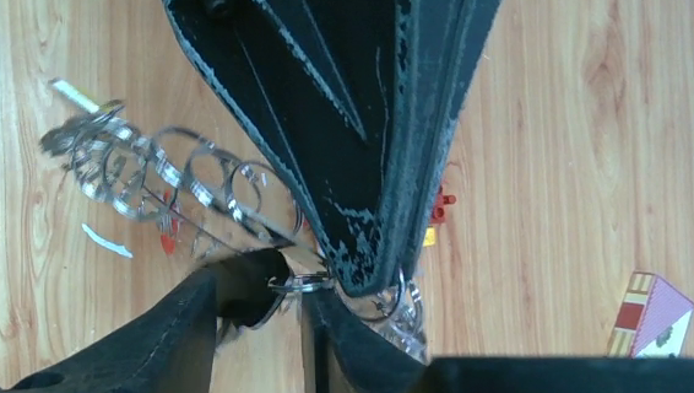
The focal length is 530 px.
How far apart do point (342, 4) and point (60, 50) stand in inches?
9.84

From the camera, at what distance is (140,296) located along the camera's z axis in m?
0.30

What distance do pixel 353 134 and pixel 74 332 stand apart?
0.819ft

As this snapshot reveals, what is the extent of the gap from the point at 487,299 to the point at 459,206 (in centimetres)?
7.9

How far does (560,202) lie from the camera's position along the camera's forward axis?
1.583ft

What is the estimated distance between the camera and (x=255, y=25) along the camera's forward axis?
0.379 feet

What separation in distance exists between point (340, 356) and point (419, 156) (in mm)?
42

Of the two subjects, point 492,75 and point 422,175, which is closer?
point 422,175

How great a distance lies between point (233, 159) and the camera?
0.33m

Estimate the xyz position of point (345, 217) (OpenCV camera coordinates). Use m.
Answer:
(-0.001, 0.005, 0.115)

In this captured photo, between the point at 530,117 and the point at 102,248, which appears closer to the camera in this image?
the point at 102,248

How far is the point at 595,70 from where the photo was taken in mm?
513

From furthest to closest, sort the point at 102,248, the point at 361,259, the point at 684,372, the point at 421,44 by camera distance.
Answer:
the point at 102,248
the point at 361,259
the point at 421,44
the point at 684,372

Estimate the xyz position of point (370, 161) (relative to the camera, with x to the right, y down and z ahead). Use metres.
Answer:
(0.004, -0.007, 0.106)

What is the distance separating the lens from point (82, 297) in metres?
0.28

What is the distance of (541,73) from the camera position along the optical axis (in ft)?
1.57

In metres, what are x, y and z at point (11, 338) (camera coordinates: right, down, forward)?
(-0.184, 0.078, 0.264)

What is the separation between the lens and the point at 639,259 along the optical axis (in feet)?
1.74

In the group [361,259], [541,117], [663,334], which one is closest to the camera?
[361,259]

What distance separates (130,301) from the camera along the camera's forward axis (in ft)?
0.97

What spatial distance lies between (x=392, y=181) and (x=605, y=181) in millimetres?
466

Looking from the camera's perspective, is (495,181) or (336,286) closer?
(336,286)

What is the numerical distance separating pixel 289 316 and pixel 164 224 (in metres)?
0.10
